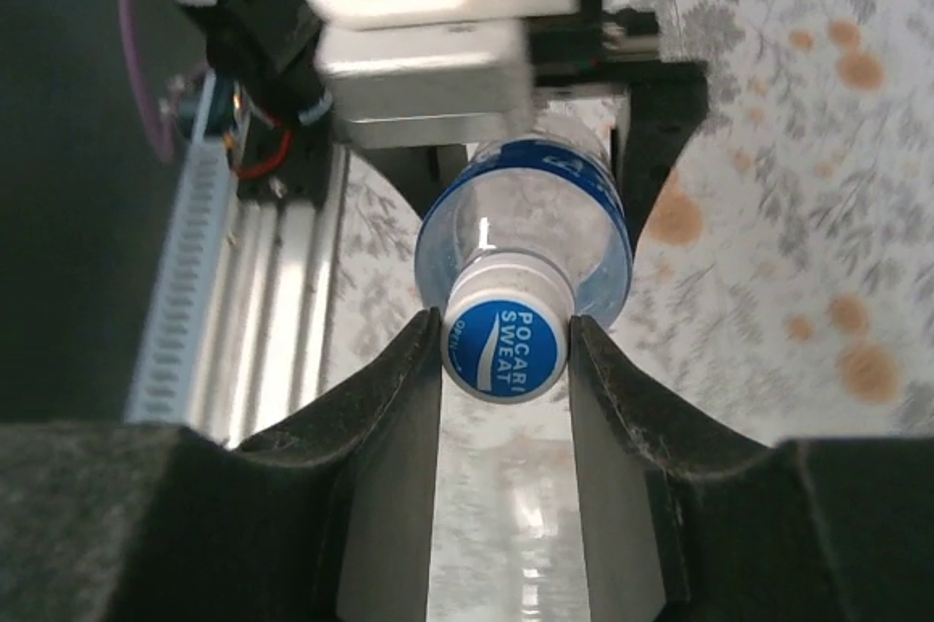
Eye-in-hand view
Q1. Could you work out how far sideways the hand must move to line up with the blue-labelled bottle at (521, 247) in millimetres? A rough figure will do.
A1. right: 3 millimetres

Q2. Robot, how far forward along the gripper's axis is the blue-labelled bottle at (521, 247) from your fingertips?
Options: 11 millimetres | 22 millimetres
A2. 22 millimetres

Q3. Is the blue label at (504, 352) less than 65 millimetres from the gripper's fingertips?
Options: No | Yes
A3. Yes

Q4. How far would my fingertips travel in a straight line to get to the white cap at (510, 300) in millimetres? A rough figure will do.
A4. 14 millimetres

